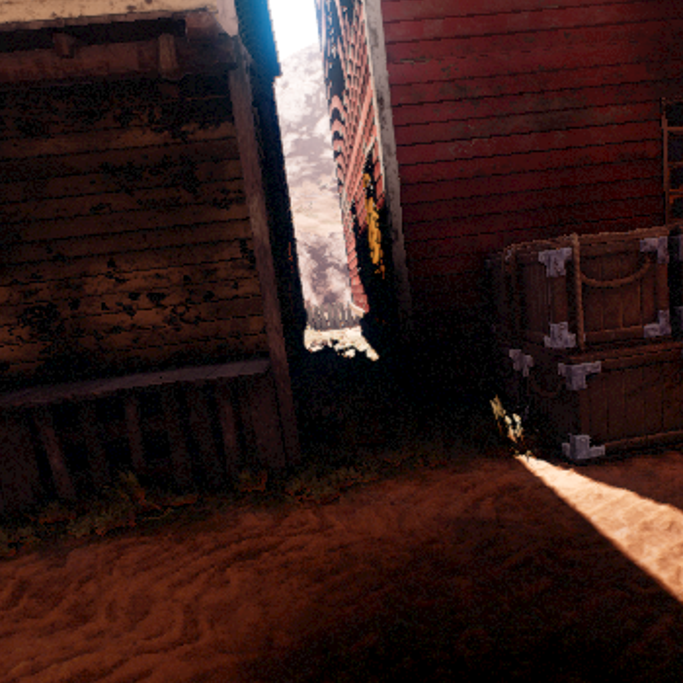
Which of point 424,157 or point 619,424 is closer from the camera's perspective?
point 619,424

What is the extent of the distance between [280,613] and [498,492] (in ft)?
6.80

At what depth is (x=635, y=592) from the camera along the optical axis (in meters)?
2.89

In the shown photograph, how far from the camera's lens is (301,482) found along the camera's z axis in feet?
17.1

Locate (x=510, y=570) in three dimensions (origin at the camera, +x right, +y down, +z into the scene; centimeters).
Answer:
(95, 129, 331)

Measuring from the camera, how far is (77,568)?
424 centimetres

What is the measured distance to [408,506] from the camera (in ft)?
14.7

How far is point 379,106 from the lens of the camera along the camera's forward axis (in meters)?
7.31

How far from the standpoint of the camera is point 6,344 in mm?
7309

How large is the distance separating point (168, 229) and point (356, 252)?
7.21m

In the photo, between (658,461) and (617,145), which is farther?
(617,145)

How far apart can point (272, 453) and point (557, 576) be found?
9.84 ft

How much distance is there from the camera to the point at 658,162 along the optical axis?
747cm

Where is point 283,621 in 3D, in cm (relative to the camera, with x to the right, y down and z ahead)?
(-29, 145, 312)

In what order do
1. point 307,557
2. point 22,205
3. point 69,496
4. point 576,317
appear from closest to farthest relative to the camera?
1. point 307,557
2. point 576,317
3. point 69,496
4. point 22,205

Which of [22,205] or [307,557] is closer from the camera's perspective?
[307,557]

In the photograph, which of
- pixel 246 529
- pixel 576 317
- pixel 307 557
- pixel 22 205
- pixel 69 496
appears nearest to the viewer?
pixel 307 557

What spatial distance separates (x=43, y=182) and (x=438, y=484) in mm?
5401

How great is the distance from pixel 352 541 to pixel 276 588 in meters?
0.70

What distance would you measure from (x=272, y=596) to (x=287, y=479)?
2.05 metres

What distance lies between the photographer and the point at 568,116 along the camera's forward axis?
7.40m

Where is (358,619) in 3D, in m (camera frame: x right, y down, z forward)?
(0.09, 1.42, 3.05)

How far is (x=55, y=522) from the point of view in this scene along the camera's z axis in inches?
208
